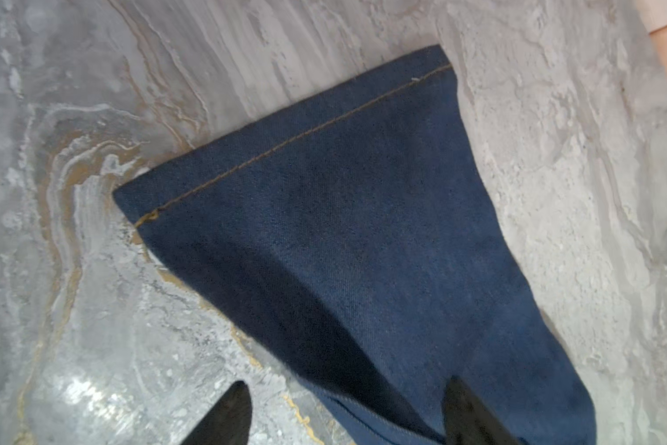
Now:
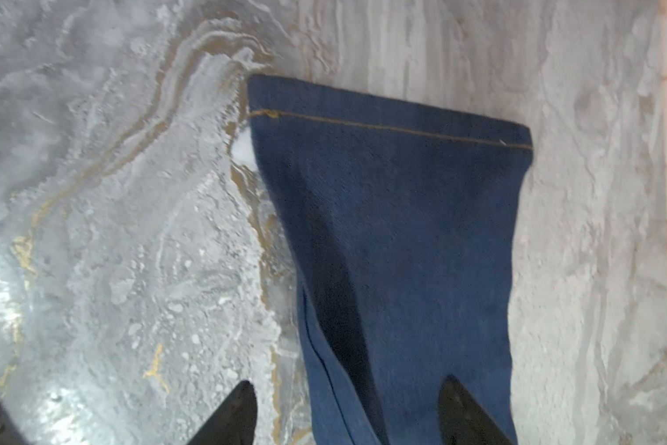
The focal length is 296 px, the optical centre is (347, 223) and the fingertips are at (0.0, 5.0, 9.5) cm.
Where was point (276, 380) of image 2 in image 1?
[303, 419]
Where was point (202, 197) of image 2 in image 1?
[148, 312]
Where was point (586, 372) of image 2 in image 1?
[617, 242]
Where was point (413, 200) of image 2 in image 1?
[347, 196]
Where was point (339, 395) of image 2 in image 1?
[358, 414]
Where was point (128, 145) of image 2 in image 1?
[57, 309]
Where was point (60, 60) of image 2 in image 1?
out of view
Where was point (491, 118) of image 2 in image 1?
[390, 62]
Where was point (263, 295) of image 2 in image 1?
[252, 359]
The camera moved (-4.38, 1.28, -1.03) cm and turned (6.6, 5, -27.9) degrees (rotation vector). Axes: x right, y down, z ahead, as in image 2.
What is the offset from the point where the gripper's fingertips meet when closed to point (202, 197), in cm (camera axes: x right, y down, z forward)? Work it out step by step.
Same point in image 1: (148, 312)
Lens distortion: small
Without the rotation = (148, 312) rotated by (-6.6, -5, 27.9) degrees = (74, 235)
Shift in x = 74 - 202 = -128 px
Pixels from centre = 74 - 347 = -273 px
Depth = (focal length * move right - pixels from centre * move ahead) / shift = (296 * (-4.38) - (-273) * (-1.03)) / (-128) = (-1296.48 - 281.19) / (-128) = -1577.67 / (-128) = 12.3 cm
Right of the camera = (x - centre x) * depth / focal length = (202 - 347) * 12.3 / 296 = -6.0 cm
Down from the camera = (y - centre y) * depth / focal length = (197 - 223) * 12.3 / 296 = -1.1 cm
Offset = (right, down, depth) - fingertips = (-6.0, -1.1, 12.3) - (0.0, 5.0, 9.5) = (-6.0, -6.1, 2.8) cm
Between the fingers? no
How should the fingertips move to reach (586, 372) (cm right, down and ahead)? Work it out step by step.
Same point in image 1: (617, 242)
Lens distortion: small
Without the rotation = (617, 242) rotated by (-6.6, -5, 27.9) degrees = (537, 388)
Shift in x = 537 - 586 = -49 px
Pixels from centre = 537 - 347 = 190 px
Depth = (focal length * move right - pixels from centre * move ahead) / shift = (296 * (-4.38) - 190 * (-1.03)) / (-49) = (-1296.48 - (-195.7)) / (-49) = -1100.78 / (-49) = 22.5 cm
Right of the camera ~ 18.2 cm
Down from the camera ~ 10.6 cm
Offset = (right, down, depth) - fingertips = (18.2, 10.6, 22.5) - (0.0, 5.0, 9.5) = (18.2, 5.6, 13.0) cm
Between the fingers? no
